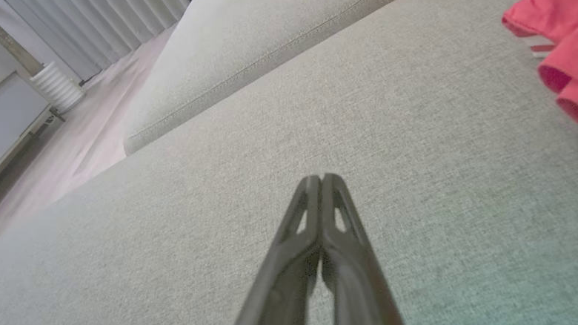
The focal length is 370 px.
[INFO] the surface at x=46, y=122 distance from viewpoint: 3.1 metres
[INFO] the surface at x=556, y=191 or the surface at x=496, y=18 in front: the surface at x=556, y=191
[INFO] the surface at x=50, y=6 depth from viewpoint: 3.5 metres
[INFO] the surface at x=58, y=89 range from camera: 3.2 metres
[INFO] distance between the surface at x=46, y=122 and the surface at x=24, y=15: 1.3 metres
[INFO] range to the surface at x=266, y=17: 0.6 metres
